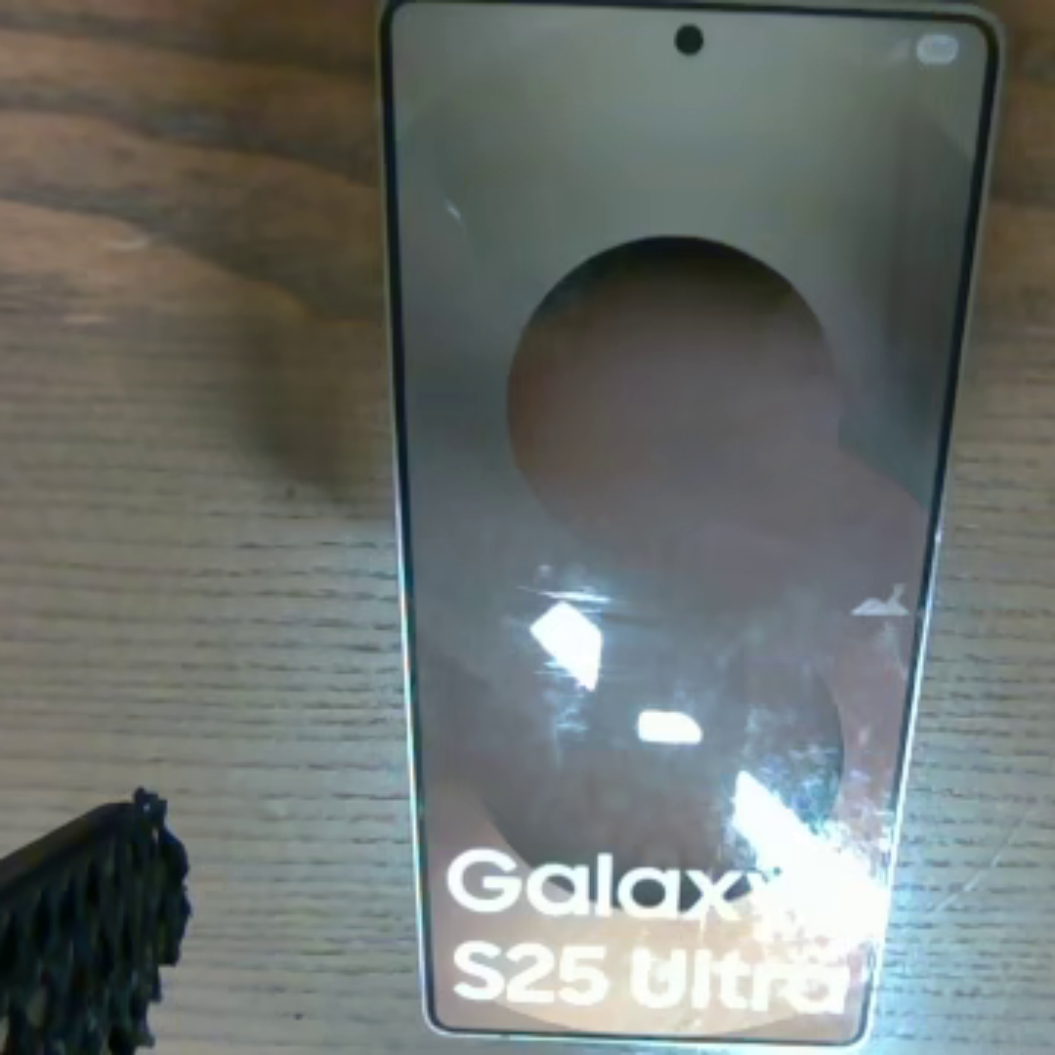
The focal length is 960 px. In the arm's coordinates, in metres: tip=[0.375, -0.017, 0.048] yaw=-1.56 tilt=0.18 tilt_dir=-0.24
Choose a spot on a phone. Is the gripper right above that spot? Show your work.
Phone: pixel (681, 502)
Spot straight below the gripper: (637, 664)
Offset right in the image: about 0.005 m
Offset up in the image: about 0.025 m
Image right, in the arm's axes = (cos(yaw), sin(yaw)) = (cos(-1.56), sin(-1.56)) = (0.011, -1.000)
Image up, in the arm's axes = (-sin(yaw), cos(yaw)) = (1.000, 0.011)
Move = offset right * image right + offset up * image up = 0.005 * (0.011, -1.000) + 0.025 * (1.000, 0.011) = (0.025, -0.005) m
Goal = tip + move = (0.375, -0.017) + (0.025, -0.005) = (0.400, -0.022) m
Distance to move = sqrt(0.025^2 + (-0.005)^2) = 0.025 m
Lined up (within 0.02 m)? 0.025 >= 0.02, so no
